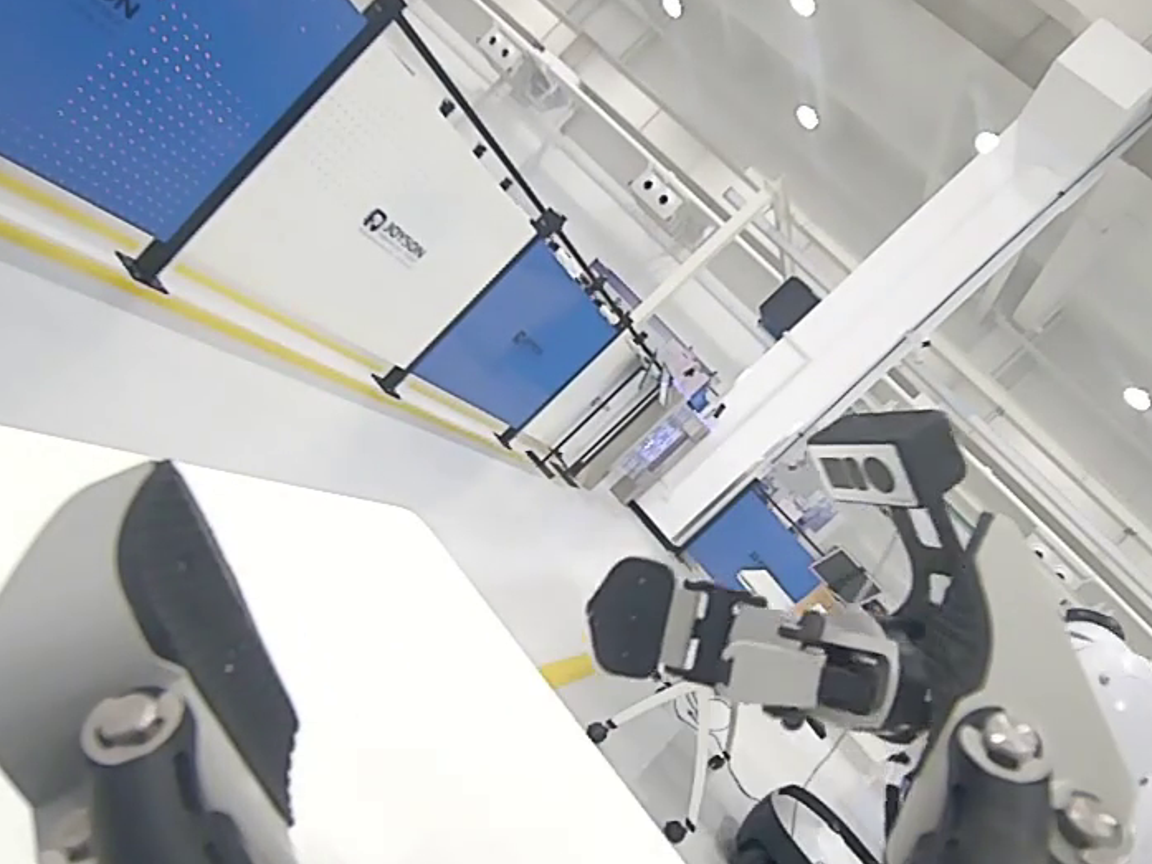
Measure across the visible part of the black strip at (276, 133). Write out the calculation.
True size ≈ 119.4 cm
Edges: (134, 277), (402, 6)
Size in the image = √((402 − 134)² + (277 − 6)²) = 381 px
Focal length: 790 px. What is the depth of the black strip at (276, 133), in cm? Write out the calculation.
Depth = focal length × true size / size in the image = 790 × 119.4 / 381 = 247.6 cm
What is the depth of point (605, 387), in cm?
513.1
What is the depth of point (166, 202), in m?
2.383
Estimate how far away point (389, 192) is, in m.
2.952
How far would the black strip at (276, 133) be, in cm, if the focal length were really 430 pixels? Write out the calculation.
Depth = focal length × true size / size in the image = 430 × 119.4 / 381 = 134.8 cm
